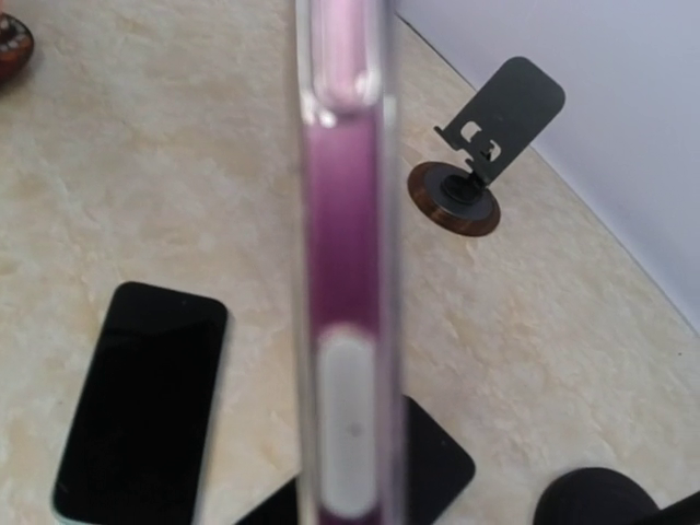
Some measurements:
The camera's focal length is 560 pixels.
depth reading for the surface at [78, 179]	37.6 cm.
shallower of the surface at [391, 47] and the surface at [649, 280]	The surface at [649, 280].
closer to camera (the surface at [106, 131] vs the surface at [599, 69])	The surface at [106, 131].
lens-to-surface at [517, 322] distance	43.3 cm.
